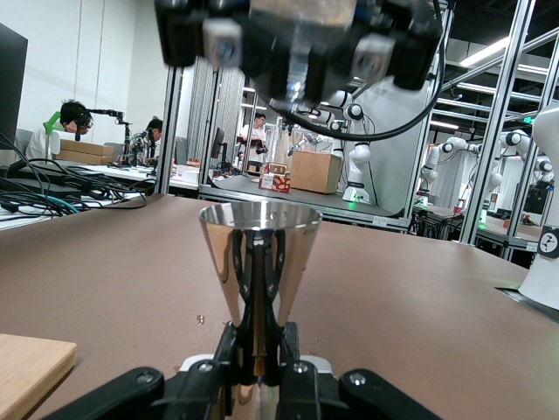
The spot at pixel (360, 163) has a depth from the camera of 2.483 metres.
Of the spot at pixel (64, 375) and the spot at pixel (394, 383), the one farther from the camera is the spot at pixel (394, 383).
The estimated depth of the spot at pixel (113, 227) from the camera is 0.687 metres.
